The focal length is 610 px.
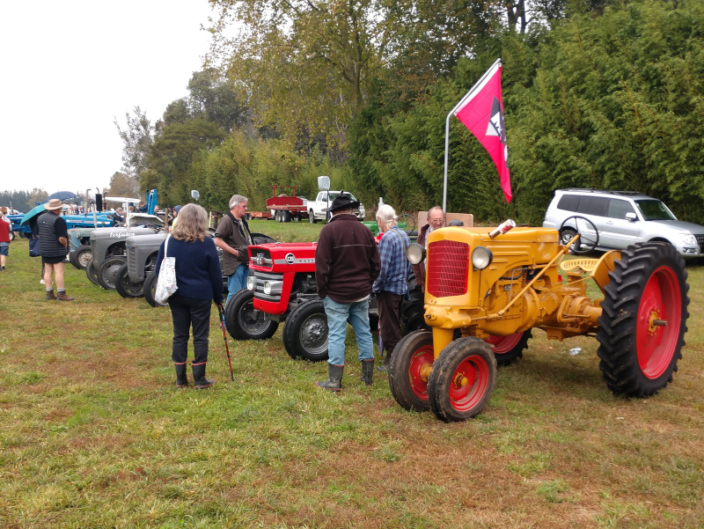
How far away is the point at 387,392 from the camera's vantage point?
504 cm

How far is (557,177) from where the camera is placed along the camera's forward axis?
15.1 m

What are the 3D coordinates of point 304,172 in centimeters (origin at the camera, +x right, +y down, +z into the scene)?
(-274, -522, 3462)

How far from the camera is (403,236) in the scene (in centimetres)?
533

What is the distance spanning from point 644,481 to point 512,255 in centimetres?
184

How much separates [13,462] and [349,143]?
24.6 meters

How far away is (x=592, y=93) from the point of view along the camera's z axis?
14406 millimetres

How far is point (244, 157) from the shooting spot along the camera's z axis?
40.4m

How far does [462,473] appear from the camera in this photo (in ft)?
11.5

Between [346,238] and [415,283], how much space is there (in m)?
1.26

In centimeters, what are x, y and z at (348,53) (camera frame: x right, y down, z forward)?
(-16, -865, 2486)

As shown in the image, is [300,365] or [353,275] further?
[300,365]

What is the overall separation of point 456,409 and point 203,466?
1.75 metres

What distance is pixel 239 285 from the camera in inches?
293

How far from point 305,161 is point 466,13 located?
45.6 ft

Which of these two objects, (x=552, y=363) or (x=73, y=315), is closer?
(x=552, y=363)

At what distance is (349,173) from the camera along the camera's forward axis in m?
28.3

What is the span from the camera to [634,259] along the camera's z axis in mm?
4719

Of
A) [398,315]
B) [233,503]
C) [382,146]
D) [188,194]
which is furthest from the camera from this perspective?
[188,194]

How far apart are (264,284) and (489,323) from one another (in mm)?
2762

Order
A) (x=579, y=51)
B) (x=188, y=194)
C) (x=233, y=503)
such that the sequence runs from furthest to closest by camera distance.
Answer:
(x=188, y=194) → (x=579, y=51) → (x=233, y=503)

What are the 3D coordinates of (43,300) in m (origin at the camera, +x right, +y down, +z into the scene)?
(-4.98, 0.58, 9.80)

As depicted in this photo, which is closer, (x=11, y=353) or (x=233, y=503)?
(x=233, y=503)
